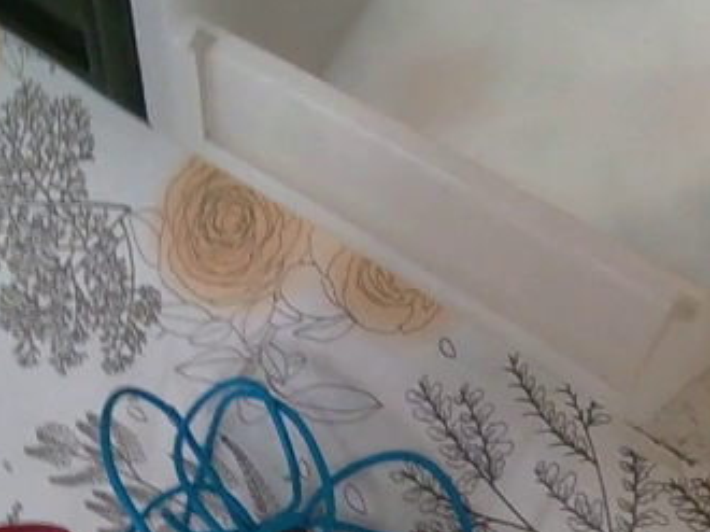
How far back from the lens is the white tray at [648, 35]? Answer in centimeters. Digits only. 16.8
